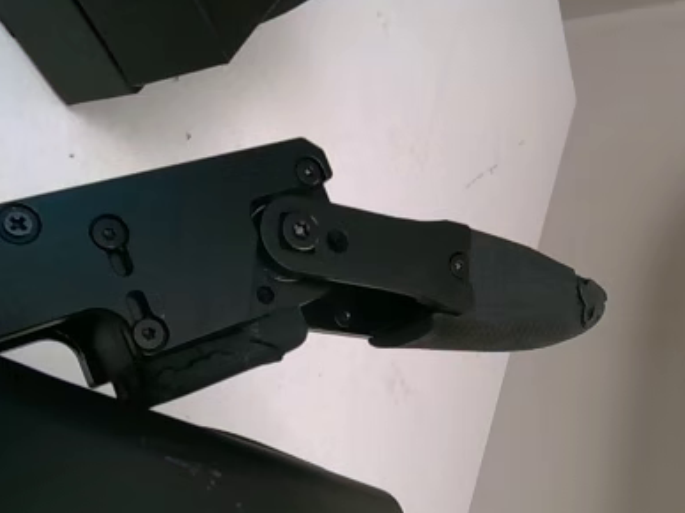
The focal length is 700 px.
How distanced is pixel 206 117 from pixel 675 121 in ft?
4.148

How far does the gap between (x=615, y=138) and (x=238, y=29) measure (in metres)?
1.305

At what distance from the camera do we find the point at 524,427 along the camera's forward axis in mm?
979

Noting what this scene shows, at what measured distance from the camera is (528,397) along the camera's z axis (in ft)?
3.326

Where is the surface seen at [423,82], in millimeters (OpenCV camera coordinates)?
(64, -136, 562)

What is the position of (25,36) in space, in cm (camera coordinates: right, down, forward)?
(-10.9, -7.5, 24.6)

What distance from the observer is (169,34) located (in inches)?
9.15

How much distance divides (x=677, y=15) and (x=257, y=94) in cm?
155.7

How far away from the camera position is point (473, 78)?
0.663m

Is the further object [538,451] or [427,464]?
[538,451]

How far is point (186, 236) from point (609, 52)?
68.25 inches

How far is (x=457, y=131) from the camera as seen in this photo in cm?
62.9

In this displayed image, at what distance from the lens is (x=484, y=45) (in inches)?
27.00

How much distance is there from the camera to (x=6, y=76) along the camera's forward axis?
0.248 m

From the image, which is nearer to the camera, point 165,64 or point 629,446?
point 165,64

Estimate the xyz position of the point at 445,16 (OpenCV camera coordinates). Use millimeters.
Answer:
(85, -198, 597)

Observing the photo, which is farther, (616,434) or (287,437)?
(616,434)

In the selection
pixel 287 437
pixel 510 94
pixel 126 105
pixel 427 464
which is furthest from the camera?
pixel 510 94

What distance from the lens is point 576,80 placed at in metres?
1.599

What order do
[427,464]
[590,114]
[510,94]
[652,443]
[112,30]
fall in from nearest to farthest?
1. [112,30]
2. [427,464]
3. [510,94]
4. [652,443]
5. [590,114]

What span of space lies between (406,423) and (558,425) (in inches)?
19.71

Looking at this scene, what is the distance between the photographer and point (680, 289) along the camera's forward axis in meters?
1.070

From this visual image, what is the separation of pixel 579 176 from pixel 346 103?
3.305 feet
